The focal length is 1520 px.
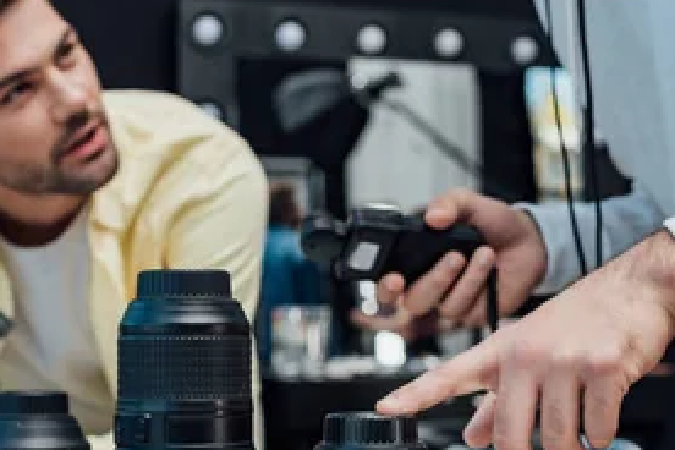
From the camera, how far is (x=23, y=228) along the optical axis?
2.04 m

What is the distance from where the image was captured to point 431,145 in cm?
382

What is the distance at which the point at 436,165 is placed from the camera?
3.81 meters

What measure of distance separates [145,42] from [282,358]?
789 millimetres

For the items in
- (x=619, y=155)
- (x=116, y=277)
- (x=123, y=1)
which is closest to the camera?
(x=619, y=155)

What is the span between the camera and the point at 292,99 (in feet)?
12.0

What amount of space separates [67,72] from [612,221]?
0.94 meters

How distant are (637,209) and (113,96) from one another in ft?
3.59

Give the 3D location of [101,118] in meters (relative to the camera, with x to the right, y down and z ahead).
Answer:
(-0.31, -0.14, 2.01)

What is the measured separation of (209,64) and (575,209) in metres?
2.28

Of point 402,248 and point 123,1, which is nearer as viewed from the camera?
point 402,248

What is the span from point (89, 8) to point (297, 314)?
2.73 feet

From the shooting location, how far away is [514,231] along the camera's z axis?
125 cm

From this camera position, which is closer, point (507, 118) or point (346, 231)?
point (346, 231)

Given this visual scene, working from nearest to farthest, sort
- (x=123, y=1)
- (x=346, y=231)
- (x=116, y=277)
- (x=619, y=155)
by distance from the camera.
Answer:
(x=346, y=231) < (x=619, y=155) < (x=116, y=277) < (x=123, y=1)

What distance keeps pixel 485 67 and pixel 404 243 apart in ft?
9.10

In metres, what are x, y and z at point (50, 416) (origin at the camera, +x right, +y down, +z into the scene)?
(-0.19, 0.13, 0.99)

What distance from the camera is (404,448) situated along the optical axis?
797mm

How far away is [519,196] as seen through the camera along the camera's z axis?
3.82 m

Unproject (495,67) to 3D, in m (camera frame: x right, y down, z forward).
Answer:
(0.40, -0.40, 3.90)

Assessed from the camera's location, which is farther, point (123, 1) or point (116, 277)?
point (123, 1)

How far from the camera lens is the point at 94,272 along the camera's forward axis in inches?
74.2

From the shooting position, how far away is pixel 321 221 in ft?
3.79
